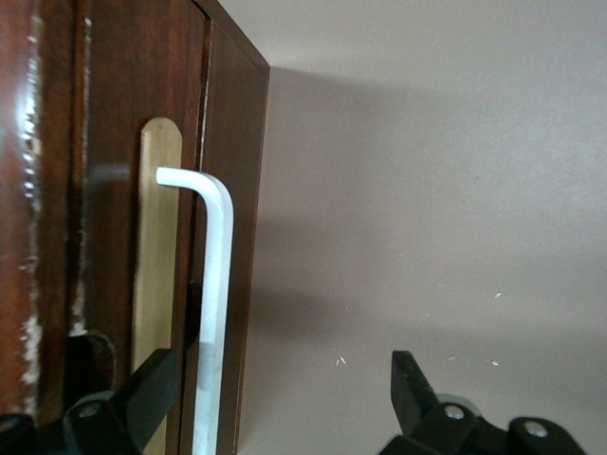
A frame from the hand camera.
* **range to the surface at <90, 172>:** 12.1 cm.
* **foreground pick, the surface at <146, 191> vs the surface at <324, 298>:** The surface at <146, 191>.
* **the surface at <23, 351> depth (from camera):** 10.8 cm.
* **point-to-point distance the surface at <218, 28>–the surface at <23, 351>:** 17.4 cm.
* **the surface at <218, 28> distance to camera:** 19.8 cm.
